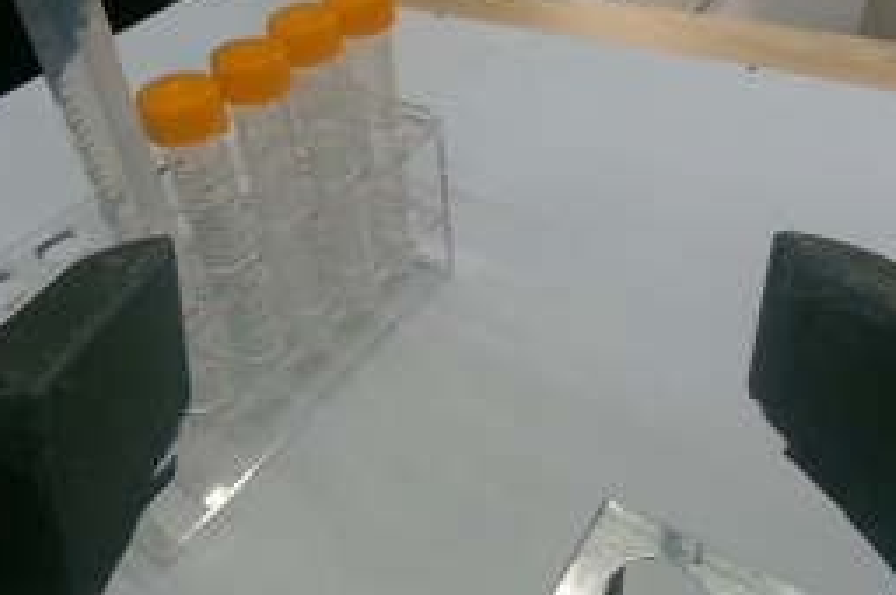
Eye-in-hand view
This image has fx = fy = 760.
Find the true width of the orange cap at pixel column 183, row 106. [m] Roughly is fine. Answer in JSON.
Answer: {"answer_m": 0.02}
How far does the camera sit from the orange cap at pixel column 183, row 106? [m] Roughly is fine. Answer in JSON.
Answer: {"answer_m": 0.18}
